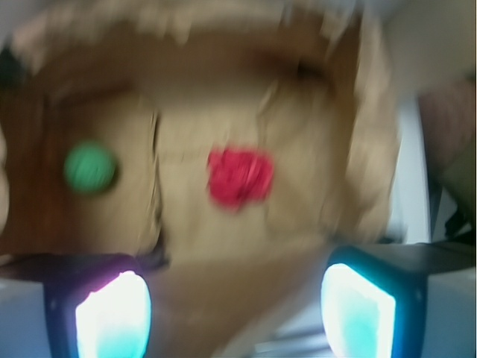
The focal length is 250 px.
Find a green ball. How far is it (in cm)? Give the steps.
Position in the image: (89, 168)
Edges: (64, 167), (115, 167)
Apparent size = 115 - 64 = 51 px
Actual size ≈ 4.2 cm
Distance from the camera = focal length * actual size / apparent size = 250 * 4.2 / 51 = 20.6 cm
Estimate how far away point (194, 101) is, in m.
0.24
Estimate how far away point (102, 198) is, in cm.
23.1
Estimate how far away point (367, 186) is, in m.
0.14
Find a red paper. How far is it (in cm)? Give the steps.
Position in the image: (240, 177)
Edges: (209, 178), (272, 178)
Apparent size = 272 - 209 = 63 px
Actual size ≈ 5.6 cm
Distance from the camera = focal length * actual size / apparent size = 250 * 5.6 / 63 = 22.2 cm
